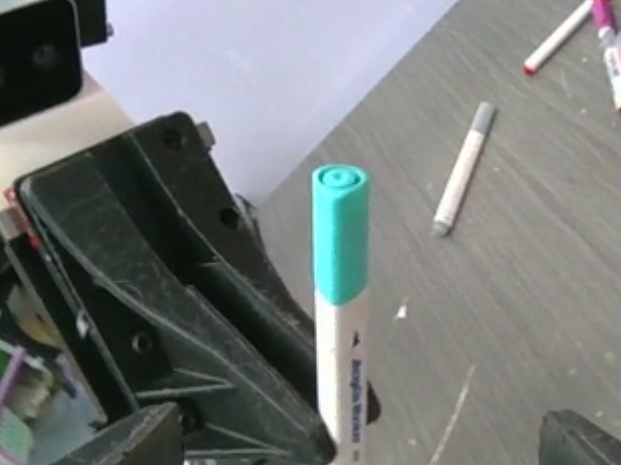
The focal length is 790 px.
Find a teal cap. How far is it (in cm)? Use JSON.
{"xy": [343, 187], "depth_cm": 16.2}
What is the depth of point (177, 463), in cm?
14.7
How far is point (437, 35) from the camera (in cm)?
76.3
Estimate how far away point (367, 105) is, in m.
0.786
